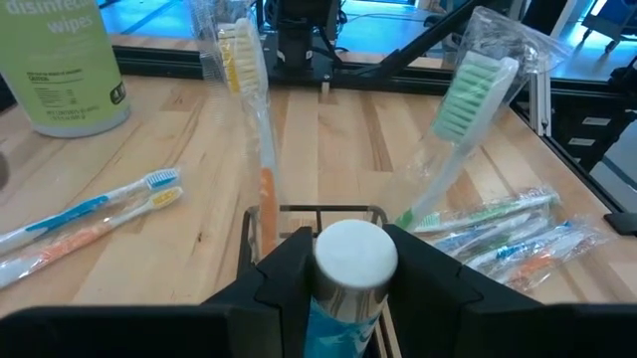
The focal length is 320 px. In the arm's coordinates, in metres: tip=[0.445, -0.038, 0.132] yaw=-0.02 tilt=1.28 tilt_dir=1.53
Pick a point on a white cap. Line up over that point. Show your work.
White cap: pixel (354, 261)
Going straight down, the gripper lands: below the picture
Offset right in the picture ≈ -0.002 m
Offset up in the picture ≈ -0.020 m (as if seen from straight overhead; perspective puts the point's pixel above the landing spot)
Picture right, in the arm's axes = (cos(yaw), sin(yaw)) = (cos(-0.02), sin(-0.02)) = (1.000, -0.020)
Picture up, in the arm's axes = (-sin(yaw), cos(yaw)) = (0.020, 1.000)
Move = offset right × picture right + offset up × picture up = -0.002 × (1.000, -0.020) + (-0.020) × (0.020, 1.000) = (-0.002, -0.020) m
Goal = tip + move = (0.445, -0.038) + (-0.002, -0.020) = (0.443, -0.058) m
Distance to move = √((-0.002)² + (-0.020)²) = 0.02010 m
Lined up already (within 0.02 m)? 0.02010 ≥ 0.02, so no
